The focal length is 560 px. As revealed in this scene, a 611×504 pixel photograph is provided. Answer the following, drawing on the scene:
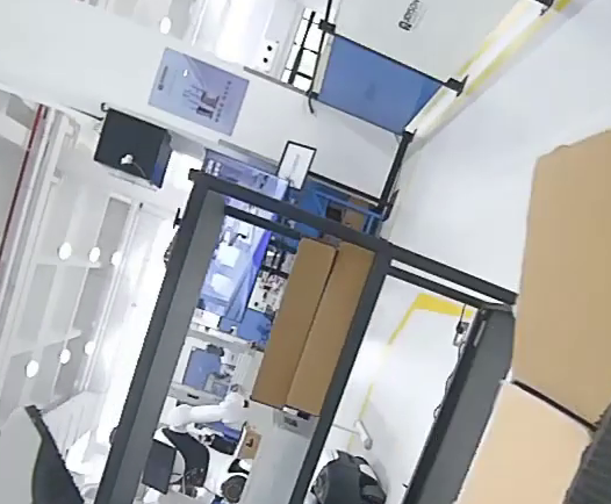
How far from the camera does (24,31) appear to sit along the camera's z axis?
3.669 m

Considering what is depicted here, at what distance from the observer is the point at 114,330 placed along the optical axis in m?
5.761

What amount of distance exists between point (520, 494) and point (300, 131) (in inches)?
139.42

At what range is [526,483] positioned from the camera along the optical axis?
0.269 m

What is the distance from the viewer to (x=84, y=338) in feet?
19.032

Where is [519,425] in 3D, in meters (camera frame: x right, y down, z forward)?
(0.118, 0.097, 0.291)

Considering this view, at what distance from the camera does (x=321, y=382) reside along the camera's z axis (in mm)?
918

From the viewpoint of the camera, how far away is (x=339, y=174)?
12.383 feet

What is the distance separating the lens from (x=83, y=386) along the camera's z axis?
18.956 feet

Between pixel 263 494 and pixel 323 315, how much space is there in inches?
12.92

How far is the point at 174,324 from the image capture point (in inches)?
38.54

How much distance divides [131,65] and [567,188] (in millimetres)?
3690

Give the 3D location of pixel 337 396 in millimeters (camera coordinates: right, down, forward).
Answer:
(52, 248, 917)

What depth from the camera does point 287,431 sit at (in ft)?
3.085

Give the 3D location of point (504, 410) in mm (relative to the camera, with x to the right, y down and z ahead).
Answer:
(116, 94, 312)
